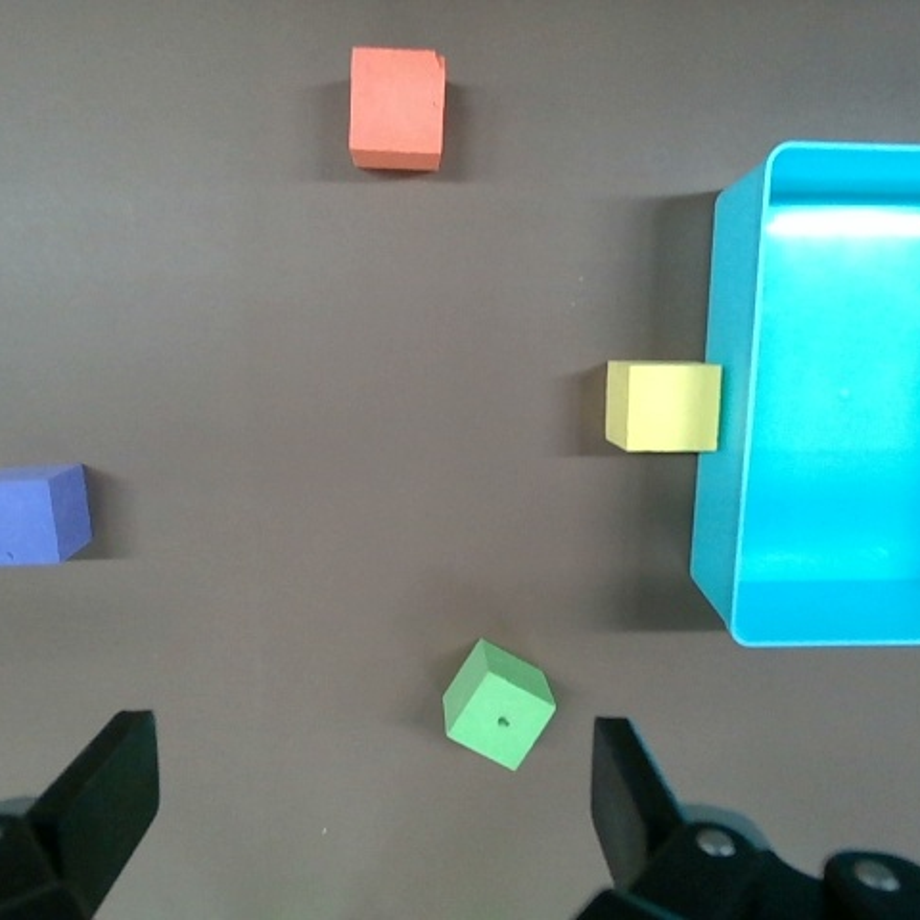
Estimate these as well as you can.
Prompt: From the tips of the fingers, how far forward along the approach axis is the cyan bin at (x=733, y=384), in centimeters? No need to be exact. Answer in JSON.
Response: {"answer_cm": 34}

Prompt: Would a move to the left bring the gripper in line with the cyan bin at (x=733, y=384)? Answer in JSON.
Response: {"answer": false}

